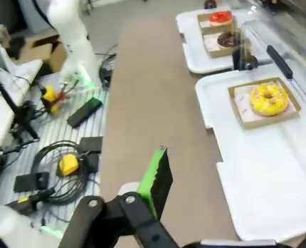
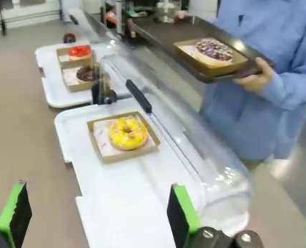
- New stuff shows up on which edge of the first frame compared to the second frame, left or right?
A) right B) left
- B
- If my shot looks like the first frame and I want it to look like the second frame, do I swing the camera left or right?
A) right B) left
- A
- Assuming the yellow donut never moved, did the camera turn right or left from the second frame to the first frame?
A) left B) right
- A
